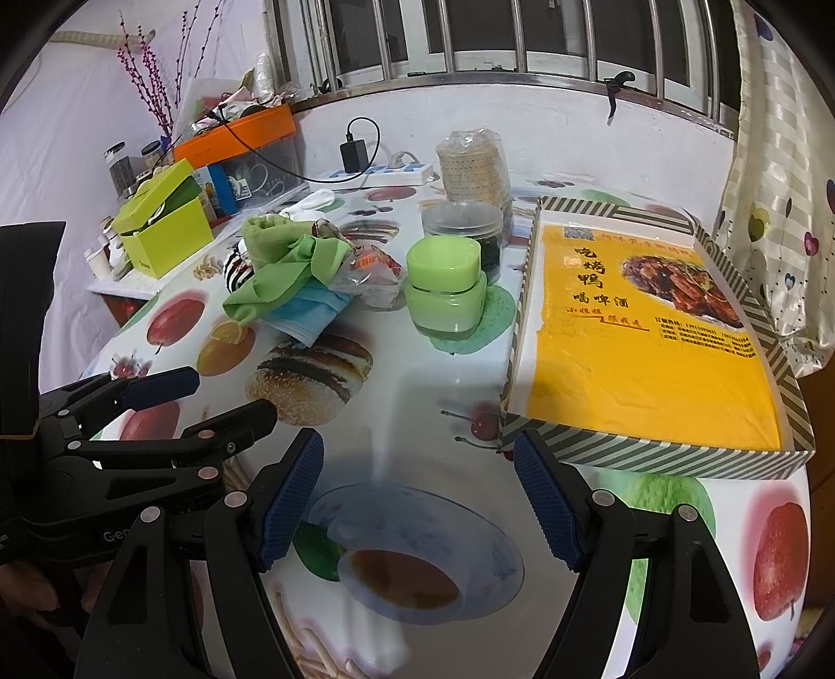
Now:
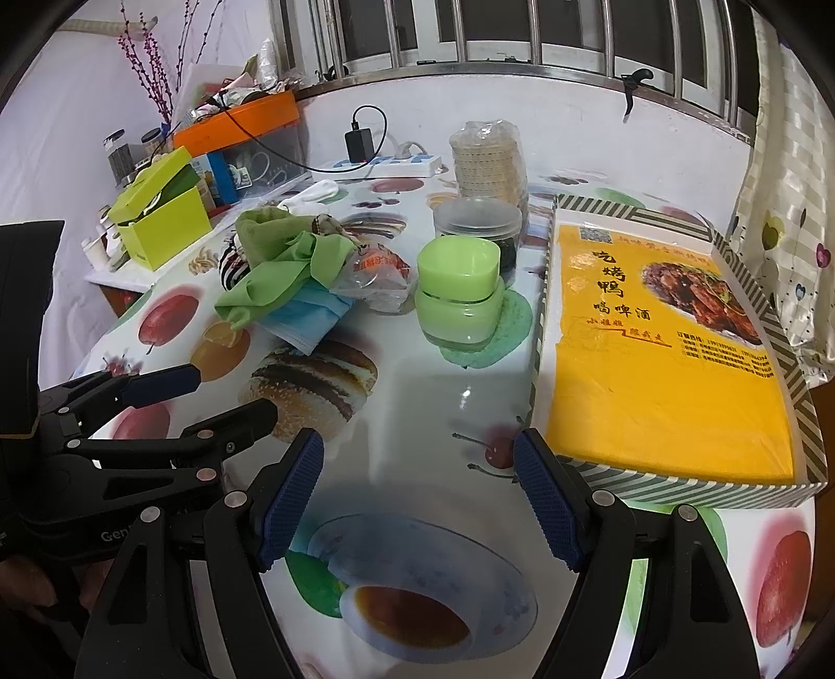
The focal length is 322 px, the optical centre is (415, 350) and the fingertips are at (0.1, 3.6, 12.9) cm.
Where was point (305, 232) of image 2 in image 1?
[306, 235]
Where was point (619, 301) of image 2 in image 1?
[598, 291]
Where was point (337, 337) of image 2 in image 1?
[336, 331]
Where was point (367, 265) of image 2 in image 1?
[361, 264]
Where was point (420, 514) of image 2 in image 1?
[412, 482]
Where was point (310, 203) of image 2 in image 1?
[309, 211]
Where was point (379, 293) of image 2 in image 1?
[373, 289]
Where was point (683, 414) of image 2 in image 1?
[663, 390]
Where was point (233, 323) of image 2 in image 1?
[239, 321]
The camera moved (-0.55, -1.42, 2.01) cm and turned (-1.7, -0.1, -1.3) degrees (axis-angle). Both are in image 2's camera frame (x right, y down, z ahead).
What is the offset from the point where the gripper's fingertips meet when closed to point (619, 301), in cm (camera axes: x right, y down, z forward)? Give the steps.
In image 1: (598, 291)
Lens distortion: too large to triangulate
Depth ≈ 22.1 cm
Right of the camera ≈ 16.6 cm
Down from the camera ≈ -4.0 cm
From the fingertips = (right, down, depth) − fingertips = (16.6, -4.0, 22.1) − (0.1, 3.6, 12.9) = (16.5, -7.6, 9.2) cm
Between the fingers? no
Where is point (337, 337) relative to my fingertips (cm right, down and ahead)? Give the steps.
In image 1: (336, 331)
Lens distortion: small
With the camera's turn undone = (336, 331) rotated by (1.7, 0.1, 1.3) degrees = (337, 320)
Disparity in y = 320 − 337 = -17 px
Pixels from centre = 320 − 350 = -30 px
Depth = (focal length × move down − pixels from centre × move ahead) ÷ disparity = (322 × (-1.42) − (-30) × 2.01) ÷ (-17) = (-457.24 − (-60.3)) ÷ (-17) = -396.94 ÷ (-17) = 23.3 cm
Right of the camera = (x − centre x) × depth ÷ focal length = (337 − 415) × 23.3 ÷ 322 = -5.6 cm
Down from the camera = (y − centre y) × depth ÷ focal length = (337 − 350) × 23.3 ÷ 322 = -0.9 cm
From the fingertips = (right, down, depth) − fingertips = (-5.6, -0.9, 23.3) − (0.1, 3.6, 12.9) = (-5.7, -4.5, 10.4) cm
Between the fingers? no
